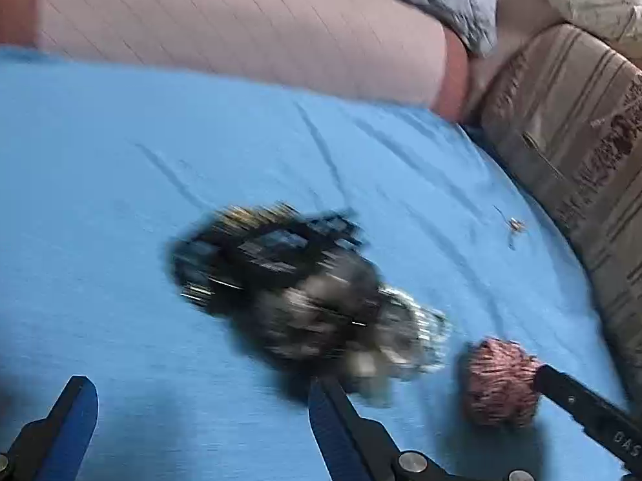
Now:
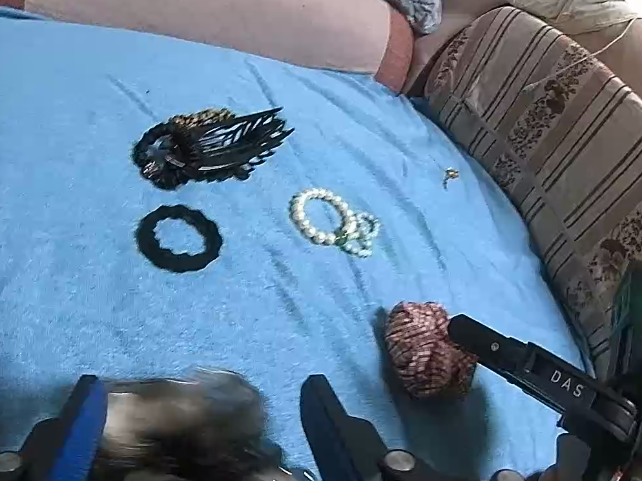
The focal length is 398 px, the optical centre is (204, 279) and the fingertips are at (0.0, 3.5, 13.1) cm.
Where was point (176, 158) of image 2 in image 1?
[226, 276]
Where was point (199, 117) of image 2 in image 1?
[250, 216]
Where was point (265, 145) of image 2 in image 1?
[329, 253]
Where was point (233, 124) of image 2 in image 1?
[296, 227]
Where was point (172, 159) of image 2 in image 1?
[221, 278]
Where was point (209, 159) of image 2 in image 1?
[265, 270]
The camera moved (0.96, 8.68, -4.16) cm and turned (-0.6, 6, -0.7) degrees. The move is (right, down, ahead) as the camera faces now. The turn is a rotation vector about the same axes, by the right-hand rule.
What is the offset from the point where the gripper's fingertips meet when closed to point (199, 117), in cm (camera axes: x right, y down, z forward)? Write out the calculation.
In image 1: (250, 216)
Lens distortion: too large to triangulate
Estimated depth ≈ 29.7 cm
Right of the camera ≈ -0.4 cm
Down from the camera ≈ -12.9 cm
Offset = (right, down, depth) - fingertips = (-0.4, -12.9, 29.7) - (0.0, 3.5, 13.1) = (-0.4, -16.4, 16.6) cm
Is that point where the fingertips would close? no
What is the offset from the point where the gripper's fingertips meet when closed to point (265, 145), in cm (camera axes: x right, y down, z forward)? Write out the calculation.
In image 1: (329, 253)
Lens distortion: small
Corrected for the turn = (329, 253) rotated by (0.6, -6, 0.7) degrees = (285, 251)
Parallax in y = 251 - 145 = 106 px
Pixels from centre = 251 - 279 = -28 px
Depth = (focal length × move down - pixels from centre × move ahead) / parallax = (398 × 8.68 - (-28) × (-4.16)) / 106 = (3454.64 - 116.48) / 106 = 3338.16 / 106 = 31.5 cm
Right of the camera ≈ 5.0 cm
Down from the camera ≈ -11.1 cm
Offset = (right, down, depth) - fingertips = (5.0, -11.1, 31.5) - (0.0, 3.5, 13.1) = (5.0, -14.6, 18.4) cm
Is that point where the fingertips would close? no
